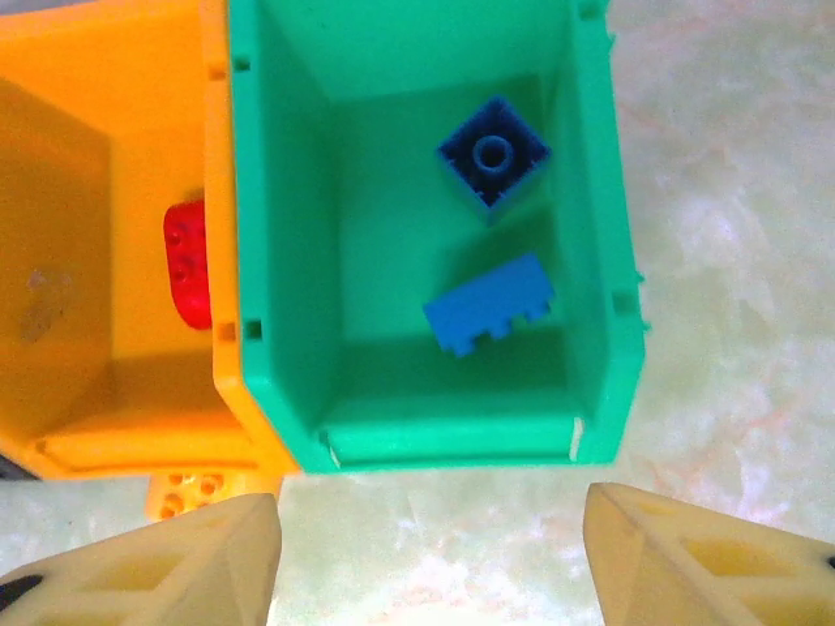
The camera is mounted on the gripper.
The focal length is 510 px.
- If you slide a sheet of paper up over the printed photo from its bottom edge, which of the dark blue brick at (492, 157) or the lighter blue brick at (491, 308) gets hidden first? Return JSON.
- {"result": "the lighter blue brick"}
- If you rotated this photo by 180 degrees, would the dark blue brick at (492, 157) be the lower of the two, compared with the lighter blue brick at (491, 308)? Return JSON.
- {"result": "yes"}
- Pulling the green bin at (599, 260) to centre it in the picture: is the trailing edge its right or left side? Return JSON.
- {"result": "right"}
